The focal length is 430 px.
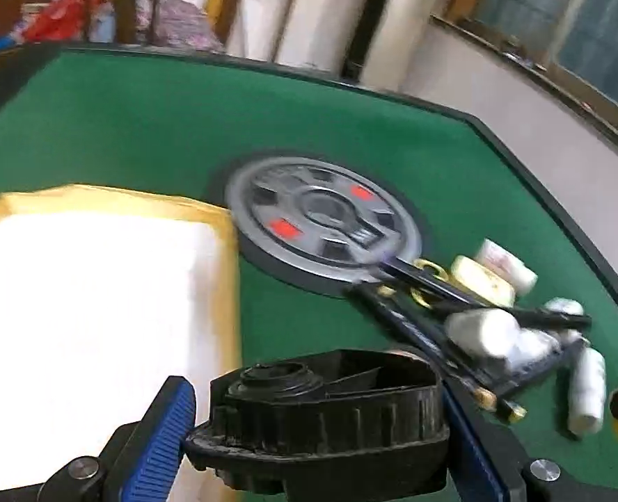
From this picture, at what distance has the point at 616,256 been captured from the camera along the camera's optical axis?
105.3cm

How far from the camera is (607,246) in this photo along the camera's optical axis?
1.084m

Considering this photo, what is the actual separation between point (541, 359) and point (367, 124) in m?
0.446

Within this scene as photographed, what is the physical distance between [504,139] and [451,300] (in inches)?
56.46

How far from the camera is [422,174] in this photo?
1.817 feet

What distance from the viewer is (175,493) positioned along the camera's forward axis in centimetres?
18.2

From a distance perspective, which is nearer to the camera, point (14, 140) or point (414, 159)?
point (14, 140)

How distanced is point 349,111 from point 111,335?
1.744ft

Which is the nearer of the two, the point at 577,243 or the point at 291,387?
the point at 291,387

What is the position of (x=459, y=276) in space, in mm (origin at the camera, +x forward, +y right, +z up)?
(374, 138, -23)

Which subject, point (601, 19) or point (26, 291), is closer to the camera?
point (26, 291)

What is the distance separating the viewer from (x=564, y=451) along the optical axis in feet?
0.874

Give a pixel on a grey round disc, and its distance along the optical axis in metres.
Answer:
[322, 225], 0.396 metres

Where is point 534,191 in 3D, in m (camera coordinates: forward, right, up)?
(0.646, 0.379, 0.104)

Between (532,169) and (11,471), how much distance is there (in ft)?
5.322

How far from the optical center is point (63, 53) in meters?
0.577

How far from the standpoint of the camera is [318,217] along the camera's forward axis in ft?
1.322

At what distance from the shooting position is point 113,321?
9.67 inches
